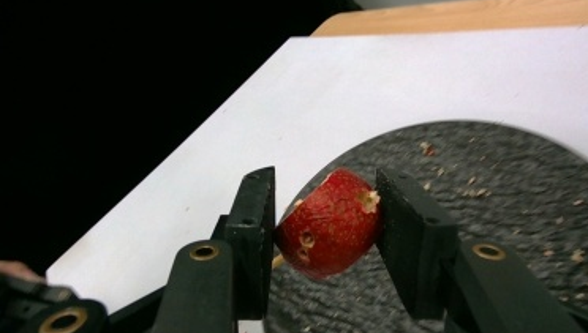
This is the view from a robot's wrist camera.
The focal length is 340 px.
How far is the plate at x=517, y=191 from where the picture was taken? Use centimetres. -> Looks like 19.8 centimetres.
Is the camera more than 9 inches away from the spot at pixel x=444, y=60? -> Yes.
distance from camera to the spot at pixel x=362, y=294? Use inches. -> Looks like 8.3 inches.
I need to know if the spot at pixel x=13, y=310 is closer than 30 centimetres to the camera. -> Yes.
